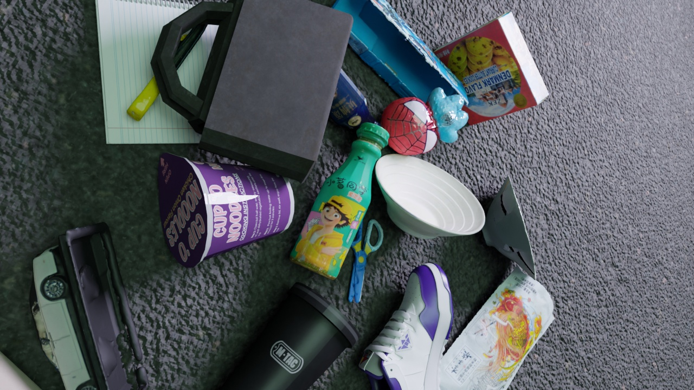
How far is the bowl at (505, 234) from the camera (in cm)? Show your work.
Edge pixels: (507, 177), (535, 279)
True size ≈ 17.7 cm
Size in pixels = √((535 − 507)² + (279 − 177)²) = 106 px
Focal length ≈ 500 px
Distance from the camera = focal length × true size ÷ size in pixels = 500 × 17.7 ÷ 106 = 83.5 cm
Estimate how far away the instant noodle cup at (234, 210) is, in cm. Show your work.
Edge pixels: (159, 210), (294, 210)
True size ≈ 15.8 cm
Size in pixels = 294 − 159 = 135 px
Distance from the camera = focal length × true size ÷ size in pixels = 500 × 15.8 ÷ 135 = 58.5 cm
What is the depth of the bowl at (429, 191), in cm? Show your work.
Edge pixels: (374, 168), (484, 224)
True size ≈ 18.0 cm
Size in pixels = √((484 − 374)² + (224 − 168)²) = 123 px
Distance from the camera = focal length × true size ÷ size in pixels = 500 × 18.0 ÷ 123 = 73.2 cm
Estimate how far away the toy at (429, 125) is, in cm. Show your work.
Edge pixels: (381, 125), (467, 99)
True size ≈ 13.5 cm
Size in pixels = √((467 − 381)² + (125 − 99)²) = 90 px
Distance from the camera = focal length × true size ÷ size in pixels = 500 × 13.5 ÷ 90 = 75.0 cm
